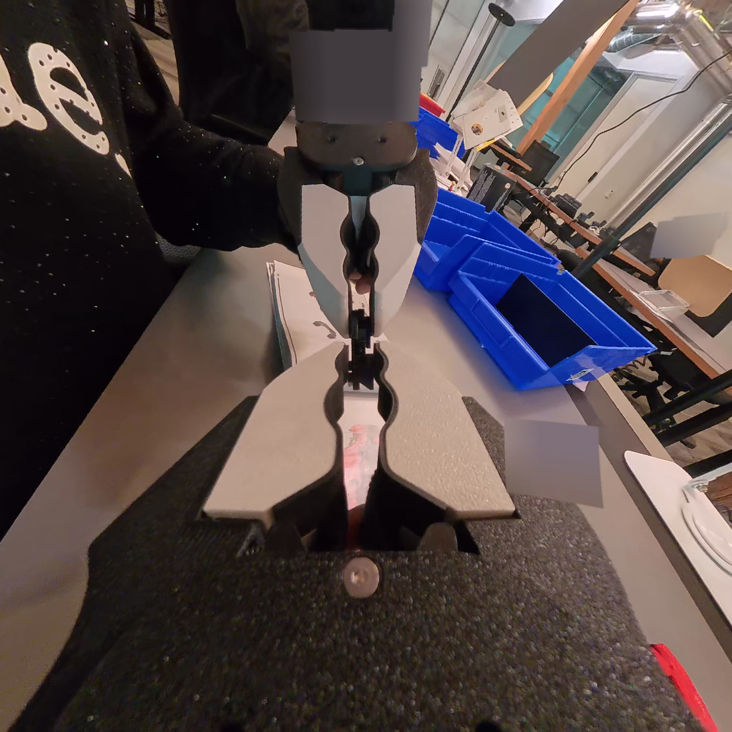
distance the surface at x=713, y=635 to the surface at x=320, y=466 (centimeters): 47.7
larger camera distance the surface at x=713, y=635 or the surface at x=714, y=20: surface at x=714, y=20
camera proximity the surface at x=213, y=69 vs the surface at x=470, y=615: surface at x=470, y=615
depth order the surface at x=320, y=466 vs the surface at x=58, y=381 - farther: surface at x=58, y=381
